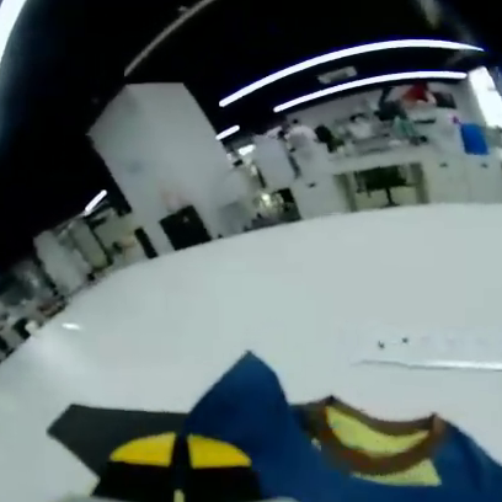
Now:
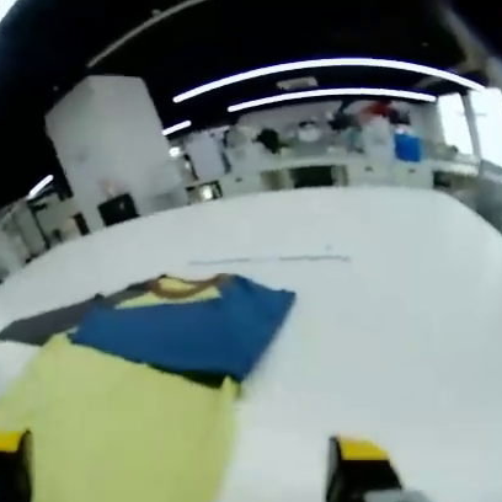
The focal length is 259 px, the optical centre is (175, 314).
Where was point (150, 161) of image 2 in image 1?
[210, 170]
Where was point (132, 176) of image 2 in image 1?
[193, 187]
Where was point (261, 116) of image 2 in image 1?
[307, 113]
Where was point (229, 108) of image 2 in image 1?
[275, 108]
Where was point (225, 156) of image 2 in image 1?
[293, 160]
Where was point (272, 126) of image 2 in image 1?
[322, 122]
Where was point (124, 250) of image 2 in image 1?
[220, 301]
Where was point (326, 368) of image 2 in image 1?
out of view
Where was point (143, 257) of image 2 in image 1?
[261, 328]
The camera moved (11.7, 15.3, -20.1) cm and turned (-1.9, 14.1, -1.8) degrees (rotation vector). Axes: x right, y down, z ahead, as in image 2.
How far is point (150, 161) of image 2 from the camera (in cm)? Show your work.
In image 1: (210, 170)
Lens distortion: too large to triangulate
Depth by eye: about 269.2 cm
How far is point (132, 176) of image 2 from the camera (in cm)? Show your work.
In image 1: (193, 187)
Lens distortion: too large to triangulate
Depth by eye: about 252.9 cm
